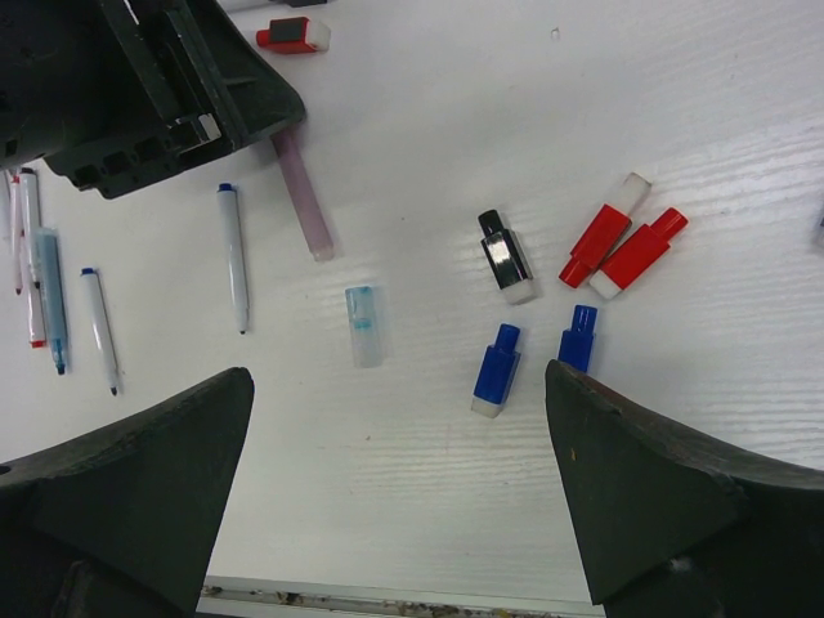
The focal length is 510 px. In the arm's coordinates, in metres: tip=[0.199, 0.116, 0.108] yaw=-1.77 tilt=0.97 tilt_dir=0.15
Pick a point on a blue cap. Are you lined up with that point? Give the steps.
Blue cap: pixel (502, 359)
Spot straight below the gripper: (484, 359)
Error right in the image: about 0.008 m
Error up in the image: about 0.001 m
Image right, in the arm's axes = (cos(yaw), sin(yaw)) = (cos(-1.77), sin(-1.77)) = (-0.198, -0.980)
Image up, in the arm's axes = (-sin(yaw), cos(yaw)) = (0.980, -0.198)
Move = error right * image right + error up * image up = 0.008 * (-0.198, -0.980) + 0.001 * (0.980, -0.198) = (-0.001, -0.008) m
Goal = tip + move = (0.199, 0.116) + (-0.001, -0.008) = (0.198, 0.108) m
Length of the move = sqrt((-0.001)^2 + (-0.008)^2) = 0.008 m
Lined up (within 0.02 m)? 0.008 < 0.02, so yes
